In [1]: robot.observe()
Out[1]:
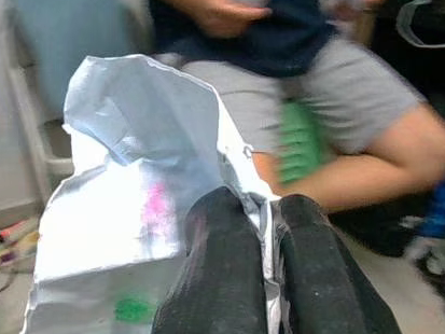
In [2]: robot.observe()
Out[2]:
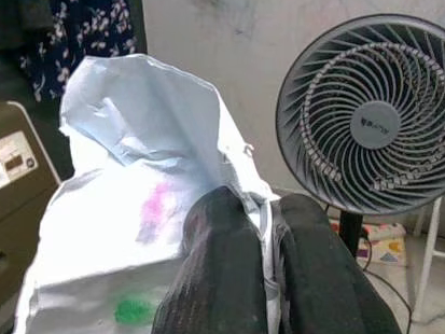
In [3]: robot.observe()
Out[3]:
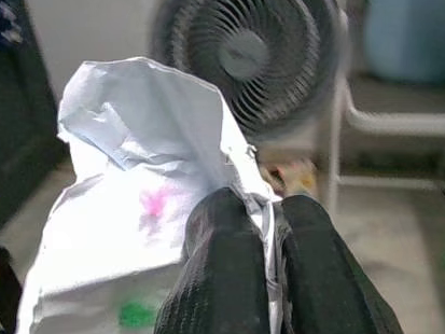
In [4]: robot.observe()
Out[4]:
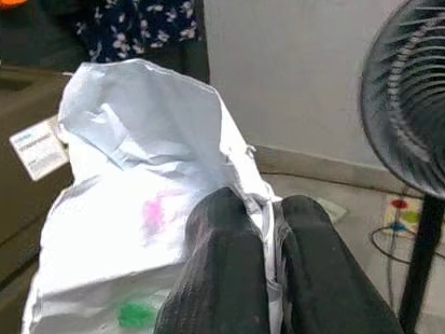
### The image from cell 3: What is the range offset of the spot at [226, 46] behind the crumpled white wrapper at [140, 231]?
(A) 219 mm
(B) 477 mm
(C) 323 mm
B

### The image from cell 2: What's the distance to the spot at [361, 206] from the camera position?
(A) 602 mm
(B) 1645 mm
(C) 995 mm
A

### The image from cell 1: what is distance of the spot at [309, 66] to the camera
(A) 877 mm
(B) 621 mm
A

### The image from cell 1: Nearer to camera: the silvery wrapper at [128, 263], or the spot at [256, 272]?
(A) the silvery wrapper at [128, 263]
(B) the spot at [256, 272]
B

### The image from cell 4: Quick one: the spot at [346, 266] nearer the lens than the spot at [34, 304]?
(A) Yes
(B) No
A

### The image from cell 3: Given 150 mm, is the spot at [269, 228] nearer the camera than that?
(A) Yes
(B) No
A

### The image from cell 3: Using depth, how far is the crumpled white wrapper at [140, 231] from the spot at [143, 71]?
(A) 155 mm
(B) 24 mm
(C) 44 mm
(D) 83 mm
C

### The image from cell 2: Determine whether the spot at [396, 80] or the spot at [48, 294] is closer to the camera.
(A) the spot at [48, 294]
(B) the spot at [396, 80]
A

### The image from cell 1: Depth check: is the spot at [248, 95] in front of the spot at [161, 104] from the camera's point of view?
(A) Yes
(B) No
B

